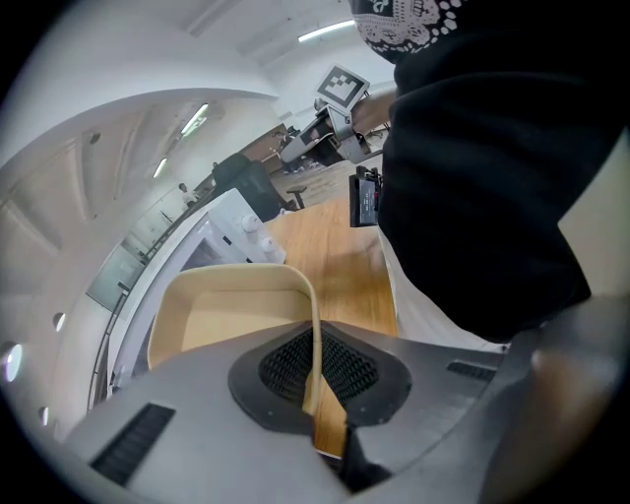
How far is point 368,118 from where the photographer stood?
184 mm

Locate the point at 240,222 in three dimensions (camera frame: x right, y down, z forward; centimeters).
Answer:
(-16.1, -5.9, 30.5)

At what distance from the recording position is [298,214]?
2.052 feet

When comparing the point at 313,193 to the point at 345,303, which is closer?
the point at 345,303

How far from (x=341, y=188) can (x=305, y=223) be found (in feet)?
6.507

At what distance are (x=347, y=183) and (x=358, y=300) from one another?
237.2 cm

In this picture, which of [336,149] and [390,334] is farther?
[336,149]

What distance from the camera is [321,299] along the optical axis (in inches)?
12.60

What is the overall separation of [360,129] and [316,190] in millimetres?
2559

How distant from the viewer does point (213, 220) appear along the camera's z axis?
27.0 centimetres

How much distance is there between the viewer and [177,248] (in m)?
0.202

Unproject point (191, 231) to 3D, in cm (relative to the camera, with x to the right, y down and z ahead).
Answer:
(-22.8, -3.3, 23.0)

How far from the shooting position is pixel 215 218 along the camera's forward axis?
0.267 m

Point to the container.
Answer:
(221, 316)

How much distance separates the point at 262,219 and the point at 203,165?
4401 millimetres

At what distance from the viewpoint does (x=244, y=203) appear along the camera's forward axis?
0.320 meters

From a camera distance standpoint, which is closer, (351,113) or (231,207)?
(351,113)

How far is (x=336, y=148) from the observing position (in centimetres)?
25.0
